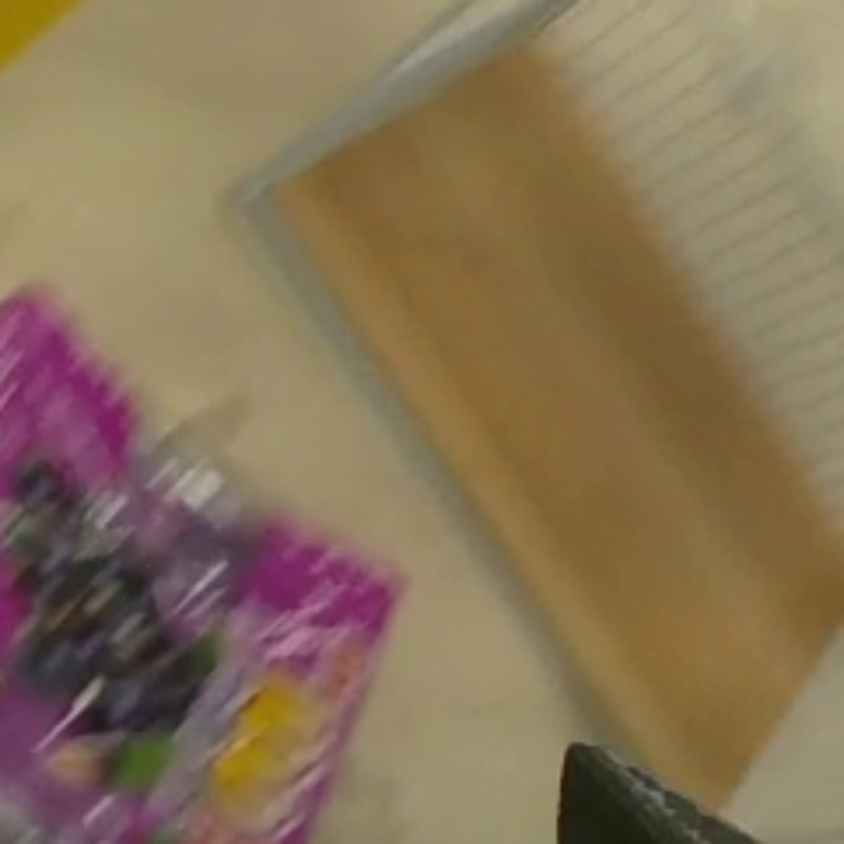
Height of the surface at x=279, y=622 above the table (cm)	6.1
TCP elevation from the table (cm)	23.9
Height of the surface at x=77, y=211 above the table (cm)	0.0
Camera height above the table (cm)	37.1
